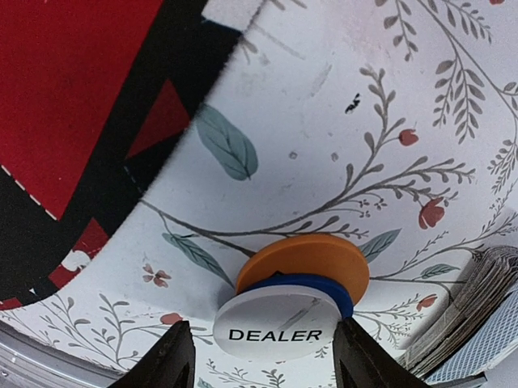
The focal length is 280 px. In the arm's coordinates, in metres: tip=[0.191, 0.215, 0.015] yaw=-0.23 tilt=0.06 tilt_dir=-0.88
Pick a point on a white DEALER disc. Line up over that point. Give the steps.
White DEALER disc: at (273, 322)
Spot straight below the gripper: (264, 333)
Error right in the image ~ 0.003 m
Error up in the image ~ 0.009 m
Image right, in the arm's axes = (cos(yaw), sin(yaw)) = (cos(-0.23), sin(-0.23)) = (0.974, -0.228)
Image up, in the arm's axes = (-sin(yaw), cos(yaw)) = (0.228, 0.974)
Move = error right * image right + error up * image up = 0.003 * (0.974, -0.228) + 0.009 * (0.228, 0.974) = (0.005, 0.008) m
New position = tip + move = (0.191, 0.215) + (0.005, 0.008) = (0.196, 0.223) m
Length of the move = sqrt(0.005**2 + 0.008**2) = 0.009 m
Lined up before moving (within 0.02 m)? 0.009 < 0.02, so yes
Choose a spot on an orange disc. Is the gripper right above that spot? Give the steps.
Orange disc: at (324, 255)
Spot straight below the gripper: (264, 333)
Error right in the image ~ 0.020 m
Error up in the image ~ 0.032 m
Image right, in the arm's axes = (cos(yaw), sin(yaw)) = (cos(-0.23), sin(-0.23)) = (0.974, -0.228)
Image up, in the arm's axes = (-sin(yaw), cos(yaw)) = (0.228, 0.974)
Move = error right * image right + error up * image up = 0.020 * (0.974, -0.228) + 0.032 * (0.228, 0.974) = (0.027, 0.027) m
New position = tip + move = (0.191, 0.215) + (0.027, 0.027) = (0.218, 0.242) m
Length of the move = sqrt(0.027**2 + 0.027**2) = 0.038 m
Lined up (within 0.02 m)? 0.038 >= 0.02, so no
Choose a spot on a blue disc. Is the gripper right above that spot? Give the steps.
Blue disc: at (320, 283)
Spot straight below the gripper: (264, 333)
Error right in the image ~ 0.019 m
Error up in the image ~ 0.022 m
Image right, in the arm's axes = (cos(yaw), sin(yaw)) = (cos(-0.23), sin(-0.23)) = (0.974, -0.228)
Image up, in the arm's axes = (-sin(yaw), cos(yaw)) = (0.228, 0.974)
Move = error right * image right + error up * image up = 0.019 * (0.974, -0.228) + 0.022 * (0.228, 0.974) = (0.024, 0.017) m
New position = tip + move = (0.191, 0.215) + (0.024, 0.017) = (0.215, 0.232) m
Length of the move = sqrt(0.024**2 + 0.017**2) = 0.029 m
Lined up (within 0.02 m)? 0.029 >= 0.02, so no
